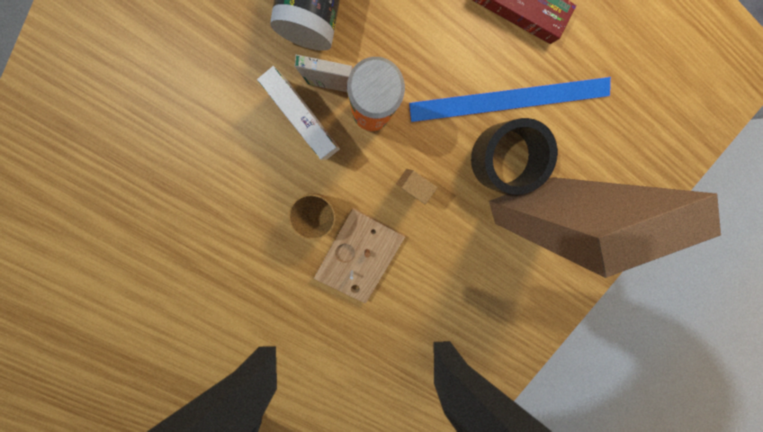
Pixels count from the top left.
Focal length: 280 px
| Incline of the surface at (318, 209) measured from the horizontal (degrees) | 0 |
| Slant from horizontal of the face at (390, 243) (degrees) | 0 |
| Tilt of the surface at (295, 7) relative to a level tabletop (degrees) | 3 |
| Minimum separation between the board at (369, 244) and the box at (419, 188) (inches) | 2 |
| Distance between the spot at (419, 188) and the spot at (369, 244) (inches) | 5 |
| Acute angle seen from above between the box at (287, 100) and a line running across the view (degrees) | 53 |
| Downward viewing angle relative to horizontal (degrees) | 78 |
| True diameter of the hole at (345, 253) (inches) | 1 |
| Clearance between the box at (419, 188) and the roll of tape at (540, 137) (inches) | 3 |
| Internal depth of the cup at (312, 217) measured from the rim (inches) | 2 |
